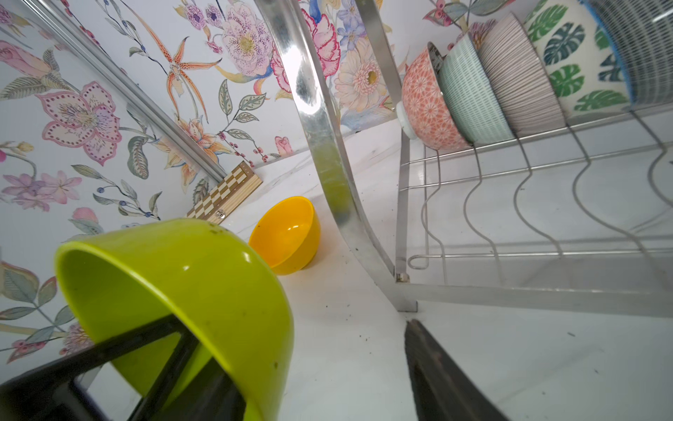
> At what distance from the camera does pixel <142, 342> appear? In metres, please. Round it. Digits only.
0.13
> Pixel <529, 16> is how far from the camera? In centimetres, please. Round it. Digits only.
21
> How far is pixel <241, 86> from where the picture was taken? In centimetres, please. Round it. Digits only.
54
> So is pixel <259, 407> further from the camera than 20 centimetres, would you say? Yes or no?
no
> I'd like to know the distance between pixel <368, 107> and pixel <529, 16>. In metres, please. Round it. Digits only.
0.31
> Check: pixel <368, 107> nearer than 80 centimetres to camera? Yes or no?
yes
